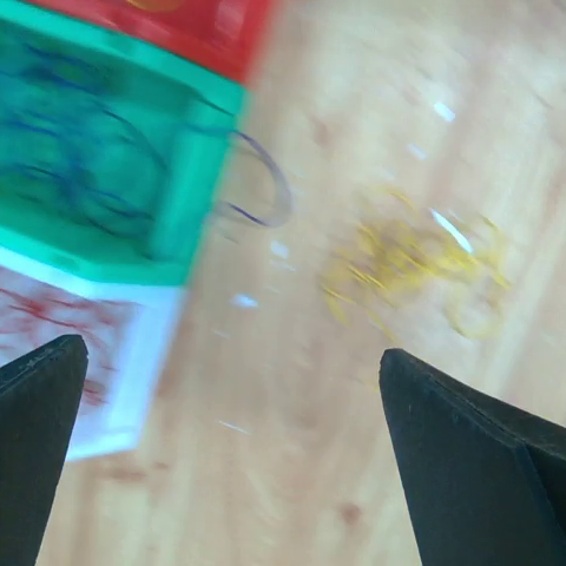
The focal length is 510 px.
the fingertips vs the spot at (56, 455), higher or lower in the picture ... Higher
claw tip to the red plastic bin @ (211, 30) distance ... 0.18 m
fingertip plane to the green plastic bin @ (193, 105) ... 0.17 m
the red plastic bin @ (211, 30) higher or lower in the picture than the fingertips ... Higher
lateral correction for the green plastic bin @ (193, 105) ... Left
